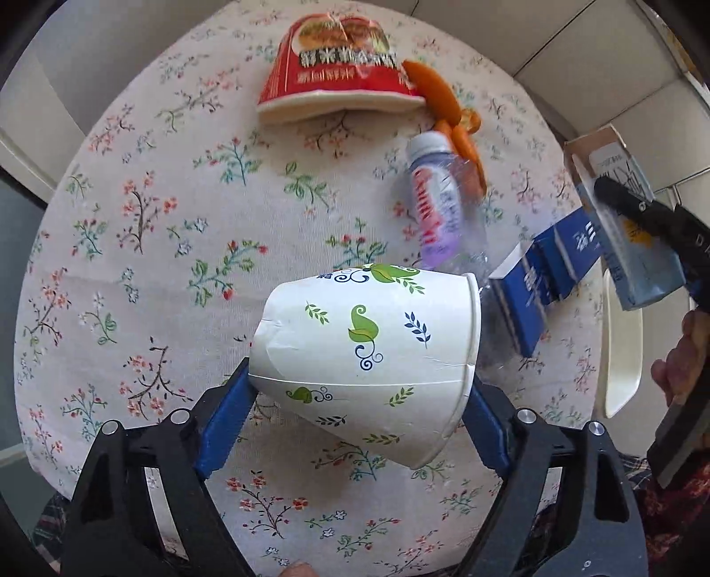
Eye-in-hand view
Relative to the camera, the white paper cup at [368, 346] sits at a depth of 3.4 inches.
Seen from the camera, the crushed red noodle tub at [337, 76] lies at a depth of 5.5 inches.
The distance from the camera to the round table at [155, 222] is 5.1 inches.
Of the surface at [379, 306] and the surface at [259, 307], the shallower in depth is the surface at [379, 306].
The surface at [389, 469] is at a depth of 5.8 inches.
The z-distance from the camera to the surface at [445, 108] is 7.4 inches.
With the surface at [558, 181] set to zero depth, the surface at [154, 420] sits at -4.7 inches.
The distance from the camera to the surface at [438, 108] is 7.5 inches.
